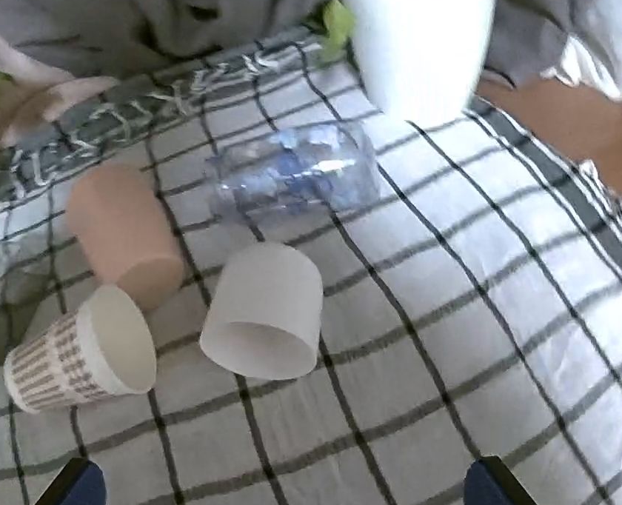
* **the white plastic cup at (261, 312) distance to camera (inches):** 9.2
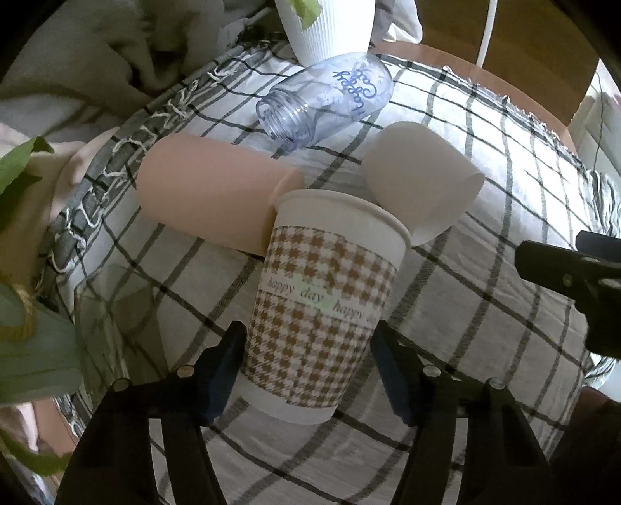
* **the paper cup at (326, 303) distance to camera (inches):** 3.4
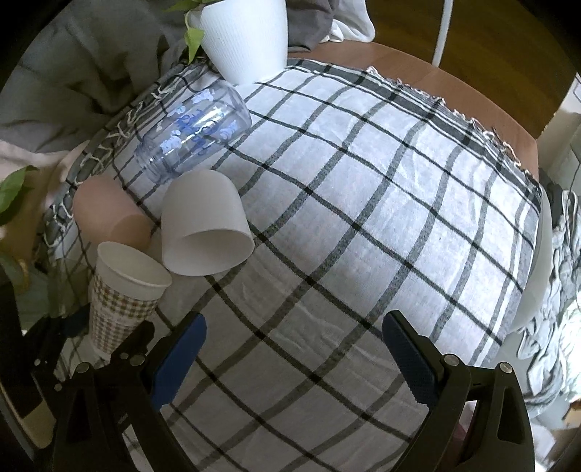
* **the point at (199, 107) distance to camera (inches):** 6.5
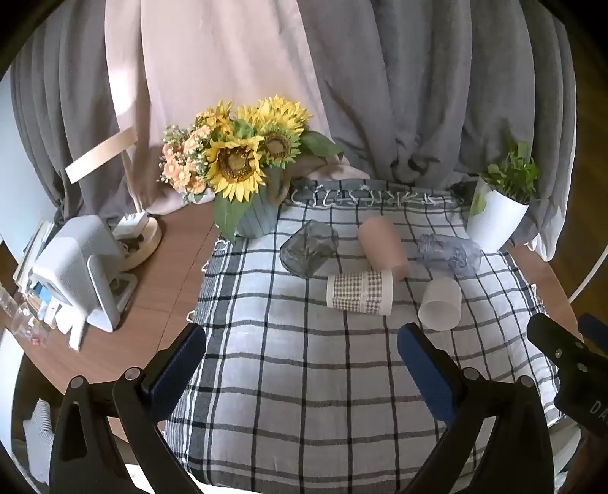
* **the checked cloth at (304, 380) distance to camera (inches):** 11.0
